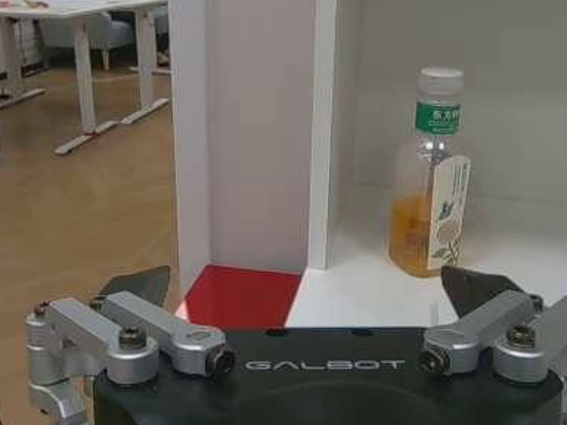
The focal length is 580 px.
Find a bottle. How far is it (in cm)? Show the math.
Location: (430, 194)
Edge pixels: (419, 276), (445, 69)
Size in pixels = sqrt((445 - 419)^2 + (276 - 69)^2) = 209 px
Physical size: about 20.4 cm
Distance = focal length * physical size / size in pixels = 580 * 20.4 / 209 = 56.6 cm
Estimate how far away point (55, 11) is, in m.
3.00
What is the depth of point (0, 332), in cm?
164.2
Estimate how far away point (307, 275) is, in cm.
57.2
